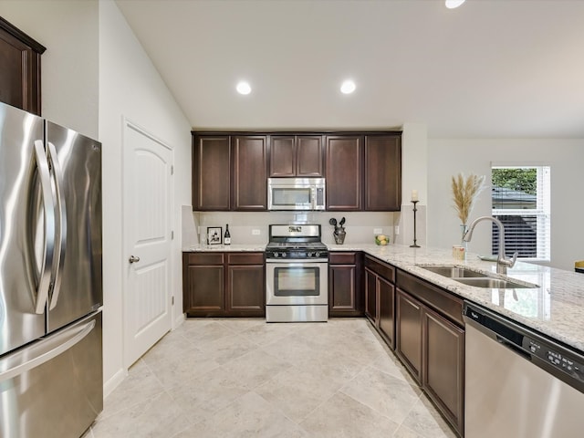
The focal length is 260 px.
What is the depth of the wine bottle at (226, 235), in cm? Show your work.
Endpoints: (227, 223), (227, 245)
Physical size ≈ 32.1 cm
Size in pixels = 245 − 223 = 22 px
Distance from the camera = focal length × physical size ÷ size in pixels = 260 × 32.1 ÷ 22 = 379.4 cm
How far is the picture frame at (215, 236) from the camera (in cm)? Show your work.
Endpoints: (214, 226), (214, 245)
Physical size ≈ 28.0 cm
Size in pixels = 245 − 226 = 19 px
Distance from the camera = focal length × physical size ÷ size in pixels = 260 × 28.0 ÷ 19 = 383.2 cm
